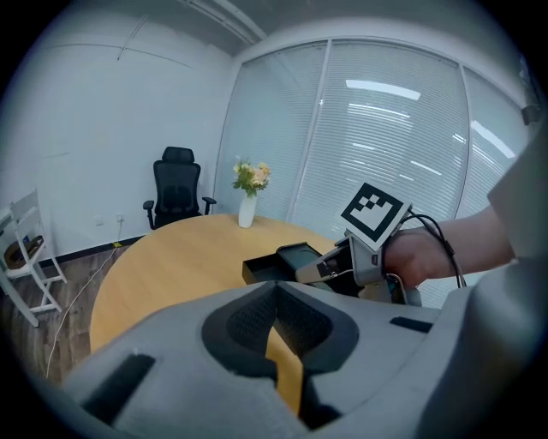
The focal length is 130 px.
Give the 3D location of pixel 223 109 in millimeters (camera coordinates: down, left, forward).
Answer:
(-1398, 635, 1298)

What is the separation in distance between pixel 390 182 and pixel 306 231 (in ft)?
2.03

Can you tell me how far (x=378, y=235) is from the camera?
11.0 cm

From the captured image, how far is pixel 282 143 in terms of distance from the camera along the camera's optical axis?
3.197 ft

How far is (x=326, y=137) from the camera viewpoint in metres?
0.78

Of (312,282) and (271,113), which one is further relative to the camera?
(271,113)

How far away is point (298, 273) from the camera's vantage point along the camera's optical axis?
201 mm

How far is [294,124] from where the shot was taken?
0.88m

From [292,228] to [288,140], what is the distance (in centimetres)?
70.4

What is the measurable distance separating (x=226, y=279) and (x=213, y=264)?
0.07 meters

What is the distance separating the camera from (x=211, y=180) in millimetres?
1586

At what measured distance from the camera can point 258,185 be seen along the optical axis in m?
0.56

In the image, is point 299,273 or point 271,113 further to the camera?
point 271,113

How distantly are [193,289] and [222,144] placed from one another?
1637mm

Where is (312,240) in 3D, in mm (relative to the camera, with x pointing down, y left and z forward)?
(121, -213, 693)

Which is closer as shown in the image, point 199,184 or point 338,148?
point 338,148

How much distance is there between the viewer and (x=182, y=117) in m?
1.07

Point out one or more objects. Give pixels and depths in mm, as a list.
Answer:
- black office chair (178, 184): 1247 mm
